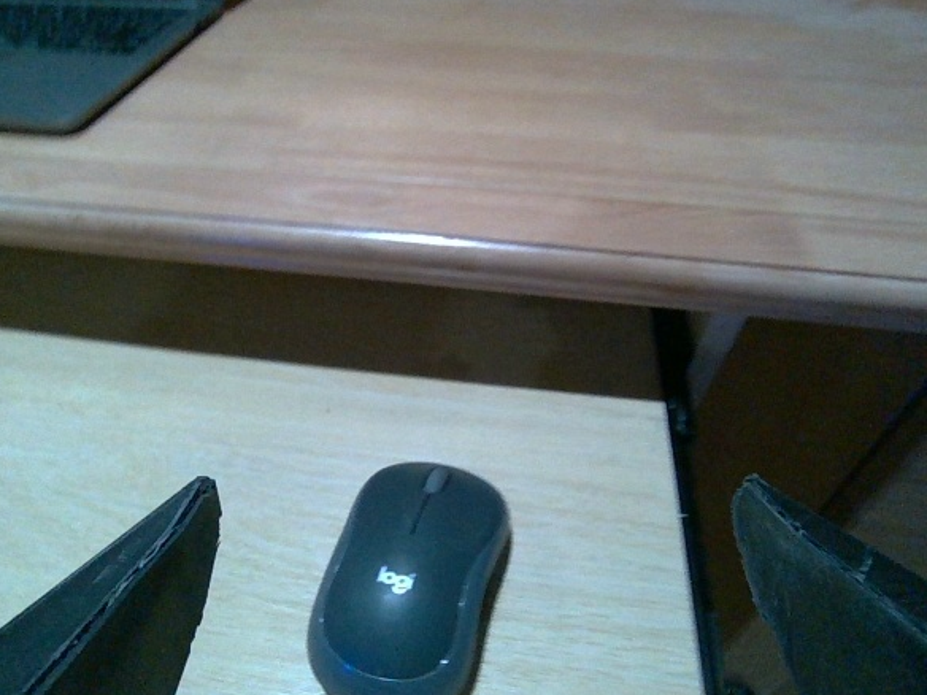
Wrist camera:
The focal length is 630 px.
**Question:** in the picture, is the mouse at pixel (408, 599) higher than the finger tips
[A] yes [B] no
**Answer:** [B]

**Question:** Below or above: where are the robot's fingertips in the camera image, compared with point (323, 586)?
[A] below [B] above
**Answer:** [B]

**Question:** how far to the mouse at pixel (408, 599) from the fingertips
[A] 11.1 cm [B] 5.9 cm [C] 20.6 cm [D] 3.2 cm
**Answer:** [A]

